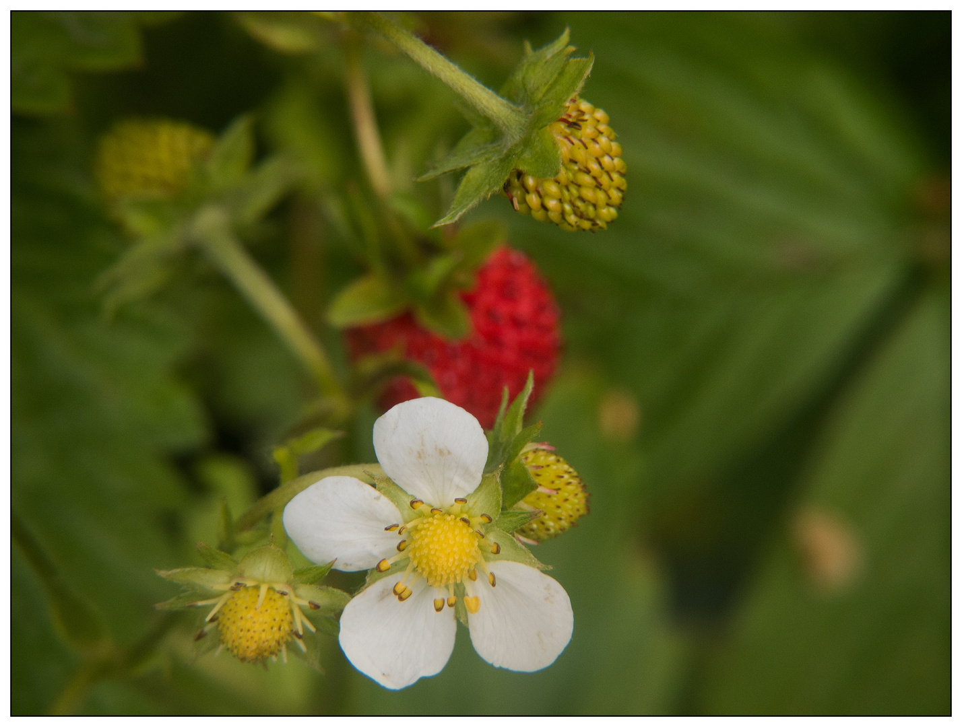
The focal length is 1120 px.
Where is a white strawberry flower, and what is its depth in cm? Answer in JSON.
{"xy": [428, 556], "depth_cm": 6.5}
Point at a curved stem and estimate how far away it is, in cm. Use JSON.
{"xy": [265, 296], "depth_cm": 8.2}
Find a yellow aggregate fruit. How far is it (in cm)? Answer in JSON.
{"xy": [576, 175], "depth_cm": 6.3}
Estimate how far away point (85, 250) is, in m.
0.09
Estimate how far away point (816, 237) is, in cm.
12.0
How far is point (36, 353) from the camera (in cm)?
9.1
